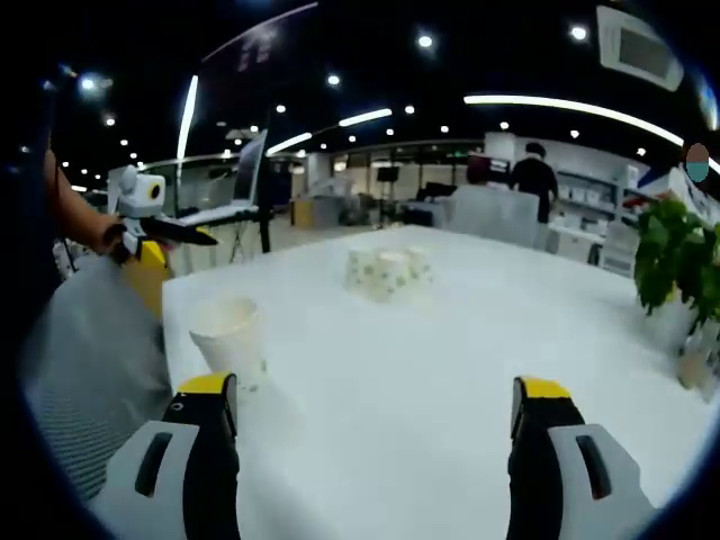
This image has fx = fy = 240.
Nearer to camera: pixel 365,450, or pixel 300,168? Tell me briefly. Depth-wise, of pixel 365,450 and pixel 300,168, the nearer is pixel 365,450.
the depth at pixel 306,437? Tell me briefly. The image puts pixel 306,437 at a depth of 6.5 inches.
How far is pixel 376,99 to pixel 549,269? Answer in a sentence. The real-world distance between pixel 376,99 and pixel 549,269 is approximately 170.9 inches.
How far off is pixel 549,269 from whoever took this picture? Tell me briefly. The distance between the lens and pixel 549,269 is 25.2 inches.
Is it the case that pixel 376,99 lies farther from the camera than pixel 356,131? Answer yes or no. No.
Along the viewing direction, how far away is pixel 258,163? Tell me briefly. Looking through the camera, pixel 258,163 is about 23.5 inches away.
